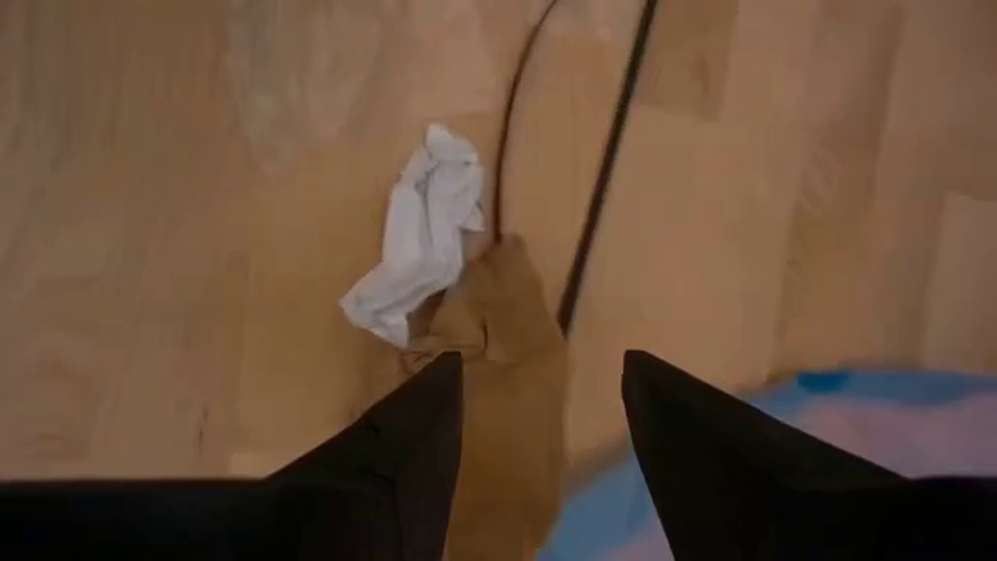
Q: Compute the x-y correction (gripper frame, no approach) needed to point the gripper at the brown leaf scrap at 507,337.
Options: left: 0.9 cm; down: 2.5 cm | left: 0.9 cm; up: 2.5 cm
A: left: 0.9 cm; down: 2.5 cm
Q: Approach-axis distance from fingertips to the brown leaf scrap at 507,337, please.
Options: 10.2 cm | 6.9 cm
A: 6.9 cm
